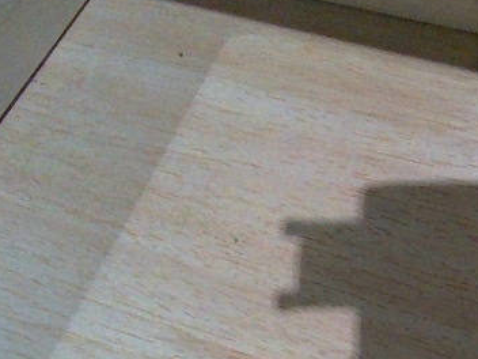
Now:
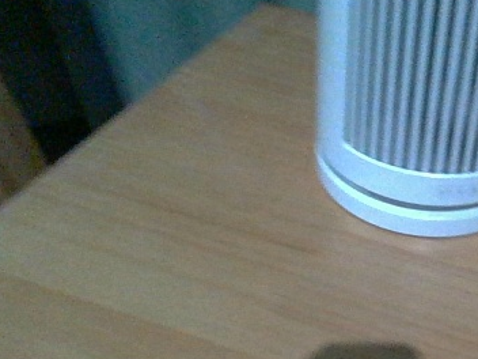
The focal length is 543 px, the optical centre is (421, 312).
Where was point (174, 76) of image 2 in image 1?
out of view
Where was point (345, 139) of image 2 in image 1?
out of view
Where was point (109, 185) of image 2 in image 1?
out of view
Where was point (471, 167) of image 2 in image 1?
out of view
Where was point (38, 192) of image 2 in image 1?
out of view
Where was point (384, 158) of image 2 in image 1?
out of view
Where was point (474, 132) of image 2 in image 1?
out of view
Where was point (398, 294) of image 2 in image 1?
out of view
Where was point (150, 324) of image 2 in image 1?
out of view
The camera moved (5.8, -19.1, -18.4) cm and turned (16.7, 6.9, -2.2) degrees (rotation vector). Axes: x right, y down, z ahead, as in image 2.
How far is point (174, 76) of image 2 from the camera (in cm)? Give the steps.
Match in image 1: out of view, so can't triangulate
Estimated depth ≈ 34.9 cm
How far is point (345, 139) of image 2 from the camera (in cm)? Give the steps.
Match in image 1: out of view, so can't triangulate
Estimated depth ≈ 26.3 cm
